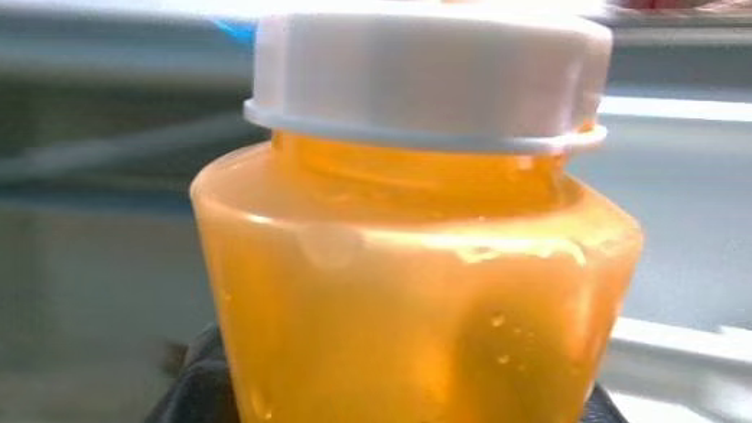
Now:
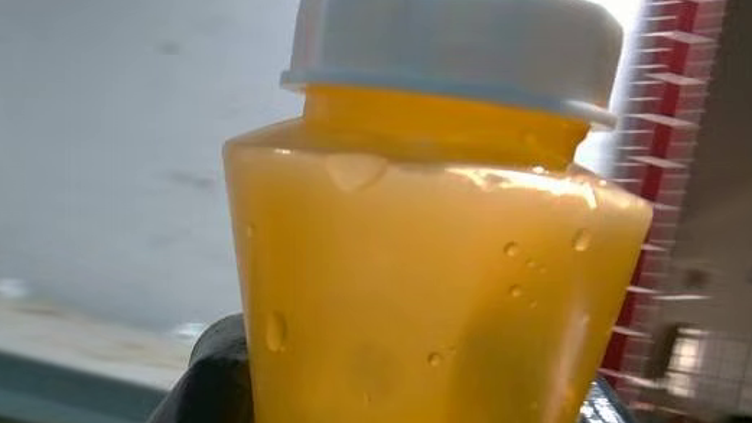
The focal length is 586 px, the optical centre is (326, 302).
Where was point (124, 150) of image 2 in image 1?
out of view
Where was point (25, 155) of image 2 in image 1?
out of view
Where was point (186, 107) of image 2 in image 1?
out of view
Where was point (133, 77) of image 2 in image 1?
out of view
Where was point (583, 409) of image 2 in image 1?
on the gripper
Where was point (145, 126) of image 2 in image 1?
out of view
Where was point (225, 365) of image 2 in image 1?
on the gripper
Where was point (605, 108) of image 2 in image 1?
on the gripper
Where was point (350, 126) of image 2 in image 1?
moved
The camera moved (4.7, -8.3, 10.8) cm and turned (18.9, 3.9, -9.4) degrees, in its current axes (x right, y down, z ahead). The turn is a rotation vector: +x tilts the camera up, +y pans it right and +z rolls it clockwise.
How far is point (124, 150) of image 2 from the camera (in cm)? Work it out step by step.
In image 1: out of view, so can't triangulate
Estimated depth ≈ 84.8 cm
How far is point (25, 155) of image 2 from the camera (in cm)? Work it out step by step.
In image 1: out of view, so can't triangulate
Estimated depth ≈ 84.2 cm
